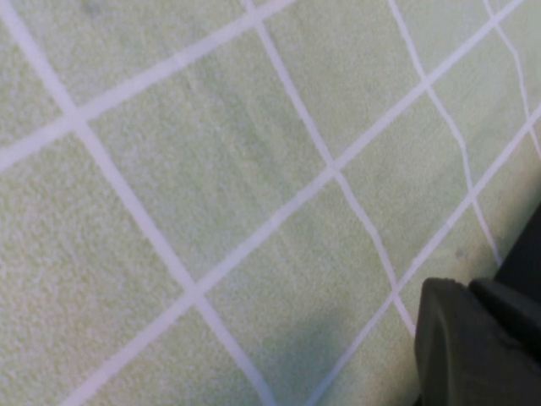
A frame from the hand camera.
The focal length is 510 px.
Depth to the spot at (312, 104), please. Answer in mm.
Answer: 123
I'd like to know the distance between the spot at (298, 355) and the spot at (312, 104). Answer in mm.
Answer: 59
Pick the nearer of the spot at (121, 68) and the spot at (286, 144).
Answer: spot at (121, 68)
